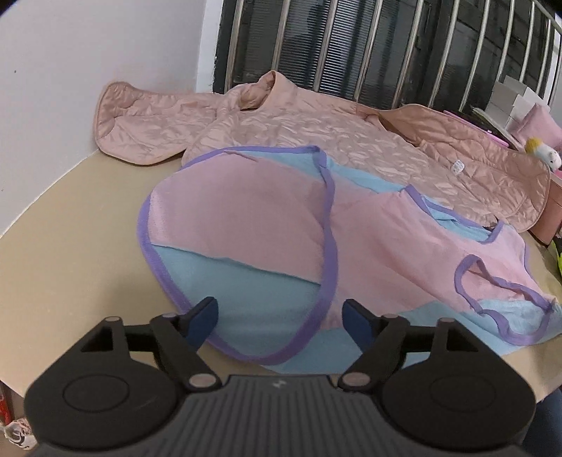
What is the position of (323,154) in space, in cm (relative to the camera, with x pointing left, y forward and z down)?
(-6.4, 37.3, -12.7)

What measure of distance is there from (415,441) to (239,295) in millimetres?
153

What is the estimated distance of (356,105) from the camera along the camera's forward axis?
0.703 m

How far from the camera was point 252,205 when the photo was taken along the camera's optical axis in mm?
266

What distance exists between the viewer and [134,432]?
0.122 feet

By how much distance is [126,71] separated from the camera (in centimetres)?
35.1

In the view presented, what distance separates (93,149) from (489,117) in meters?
1.059

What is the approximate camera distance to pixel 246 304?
17.4 centimetres

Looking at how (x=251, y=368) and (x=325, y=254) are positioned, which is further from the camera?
(x=325, y=254)

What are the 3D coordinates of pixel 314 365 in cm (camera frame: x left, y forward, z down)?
(-2.1, 14.6, 7.6)

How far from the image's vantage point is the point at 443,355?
62mm

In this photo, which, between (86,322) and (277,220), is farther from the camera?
(277,220)

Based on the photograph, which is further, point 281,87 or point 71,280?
point 281,87

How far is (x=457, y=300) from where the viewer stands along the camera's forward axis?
0.198m

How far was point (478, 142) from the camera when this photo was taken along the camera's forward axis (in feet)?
1.704

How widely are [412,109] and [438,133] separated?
0.099 m

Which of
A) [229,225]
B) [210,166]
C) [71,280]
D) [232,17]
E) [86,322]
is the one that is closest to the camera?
[86,322]

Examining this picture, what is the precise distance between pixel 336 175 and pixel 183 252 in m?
0.229

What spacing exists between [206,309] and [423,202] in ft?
1.051

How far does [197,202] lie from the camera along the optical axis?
256 mm

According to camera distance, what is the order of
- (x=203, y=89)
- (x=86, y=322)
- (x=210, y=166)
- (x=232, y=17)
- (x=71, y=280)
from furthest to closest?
(x=203, y=89) → (x=232, y=17) → (x=210, y=166) → (x=71, y=280) → (x=86, y=322)

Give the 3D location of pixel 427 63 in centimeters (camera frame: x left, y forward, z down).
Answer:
(-51.0, 64.9, -60.9)

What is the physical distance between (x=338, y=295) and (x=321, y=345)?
46 millimetres
